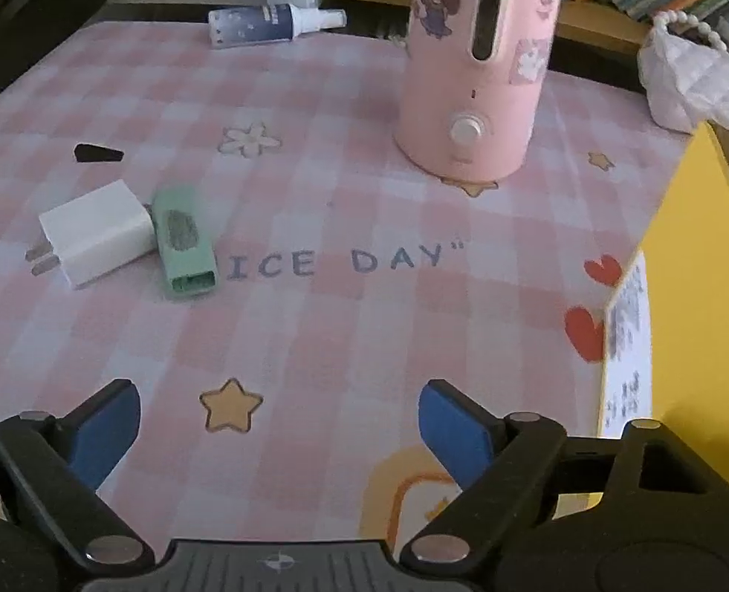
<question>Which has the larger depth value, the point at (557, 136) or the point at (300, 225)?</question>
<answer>The point at (557, 136) is further away.</answer>
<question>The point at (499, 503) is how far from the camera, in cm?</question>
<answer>Around 7.0 centimeters.</answer>
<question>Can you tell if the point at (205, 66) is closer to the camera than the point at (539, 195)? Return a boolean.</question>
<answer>False</answer>
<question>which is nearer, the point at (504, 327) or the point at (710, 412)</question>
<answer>Pretty sure it's the point at (710, 412).</answer>
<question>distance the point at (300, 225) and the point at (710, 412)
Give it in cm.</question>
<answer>Around 22.1 centimeters.</answer>
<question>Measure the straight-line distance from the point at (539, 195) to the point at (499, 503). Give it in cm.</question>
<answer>The distance is about 28.9 centimeters.</answer>
